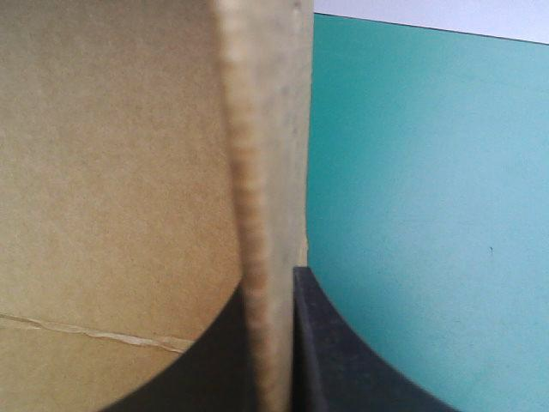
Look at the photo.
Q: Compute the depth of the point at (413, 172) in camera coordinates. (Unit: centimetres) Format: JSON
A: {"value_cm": 39.9}
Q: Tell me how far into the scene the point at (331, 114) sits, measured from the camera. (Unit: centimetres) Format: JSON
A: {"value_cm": 45.2}
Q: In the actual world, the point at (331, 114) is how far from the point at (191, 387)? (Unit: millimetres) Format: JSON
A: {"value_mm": 408}
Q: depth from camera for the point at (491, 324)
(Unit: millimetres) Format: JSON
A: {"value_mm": 329}
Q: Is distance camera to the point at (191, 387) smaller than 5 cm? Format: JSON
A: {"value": false}
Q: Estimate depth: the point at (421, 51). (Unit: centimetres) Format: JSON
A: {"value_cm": 44.6}
